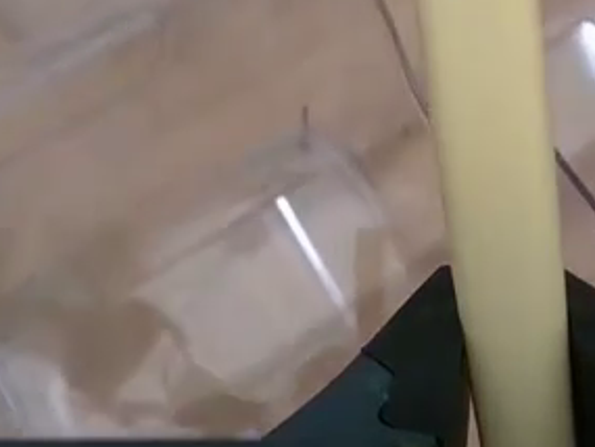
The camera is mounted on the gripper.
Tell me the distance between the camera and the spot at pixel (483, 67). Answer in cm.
7.0
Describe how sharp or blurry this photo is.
The photo is soft and blurry overall.
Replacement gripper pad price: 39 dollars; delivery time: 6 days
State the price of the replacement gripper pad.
The replacement gripper pad costs 39 dollars.
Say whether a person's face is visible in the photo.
No, there is no face visible in the photo.
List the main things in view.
Pale yellow bar, clear shiny object, dark gripper parts, thin dark line, brownish surface
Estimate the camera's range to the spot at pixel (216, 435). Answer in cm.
25.0
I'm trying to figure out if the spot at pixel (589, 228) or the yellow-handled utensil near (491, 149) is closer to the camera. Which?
yellow-handled utensil near (491, 149)
